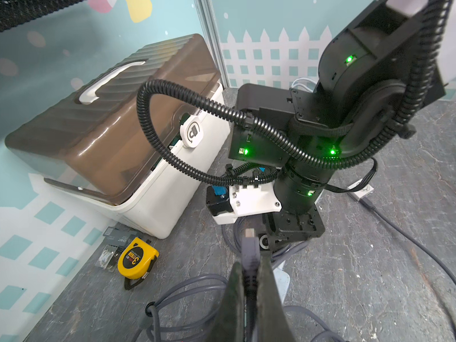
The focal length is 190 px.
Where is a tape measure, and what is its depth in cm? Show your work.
Position in the image: (139, 255)
Opposite edges: (120, 255), (147, 274)
Size in the image = sqrt((147 - 120)^2 + (274 - 255)^2) = 33 px
Physical size: about 5.8 cm
Distance = focal length * physical size / size in the image = 190 * 5.8 / 33 = 33.4 cm
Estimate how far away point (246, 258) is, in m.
0.095
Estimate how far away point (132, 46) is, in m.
0.430
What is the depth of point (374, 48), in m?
0.128
